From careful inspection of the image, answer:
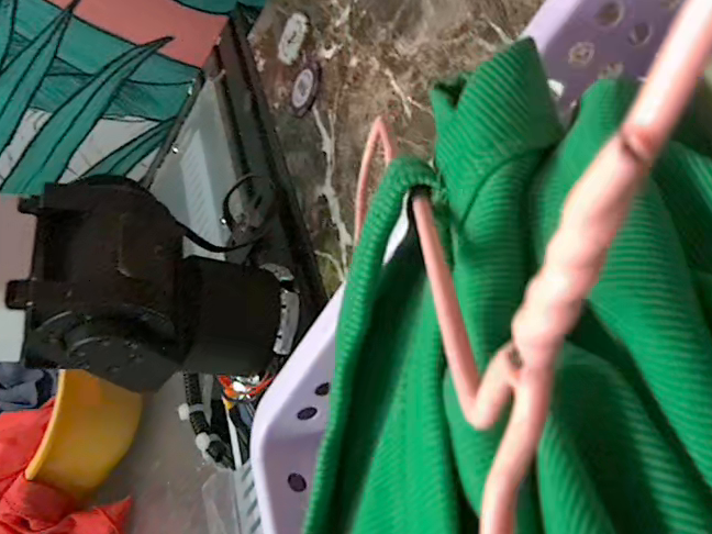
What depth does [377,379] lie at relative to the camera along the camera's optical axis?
0.17 meters

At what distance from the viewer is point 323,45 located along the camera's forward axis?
519 millimetres

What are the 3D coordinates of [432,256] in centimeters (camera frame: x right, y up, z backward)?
(1.6, 0.2, -14.5)

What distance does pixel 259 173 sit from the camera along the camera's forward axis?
0.57 meters

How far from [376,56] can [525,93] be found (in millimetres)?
322

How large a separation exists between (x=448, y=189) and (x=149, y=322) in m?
0.28

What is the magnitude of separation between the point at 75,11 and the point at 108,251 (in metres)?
0.34

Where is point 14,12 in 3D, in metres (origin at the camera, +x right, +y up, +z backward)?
(-0.270, 0.196, -0.636)

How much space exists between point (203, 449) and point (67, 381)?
0.410 feet

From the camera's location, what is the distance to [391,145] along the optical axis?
16.48 inches

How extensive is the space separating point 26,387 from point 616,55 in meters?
0.54

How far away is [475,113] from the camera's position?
0.15m

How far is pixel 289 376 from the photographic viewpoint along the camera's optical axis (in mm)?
310

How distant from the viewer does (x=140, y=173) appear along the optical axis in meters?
0.79

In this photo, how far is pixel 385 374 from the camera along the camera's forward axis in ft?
0.55

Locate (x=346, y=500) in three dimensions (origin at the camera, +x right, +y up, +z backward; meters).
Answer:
(0.000, -0.046, -0.170)

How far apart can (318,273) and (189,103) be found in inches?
12.75

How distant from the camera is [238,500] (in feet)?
1.62
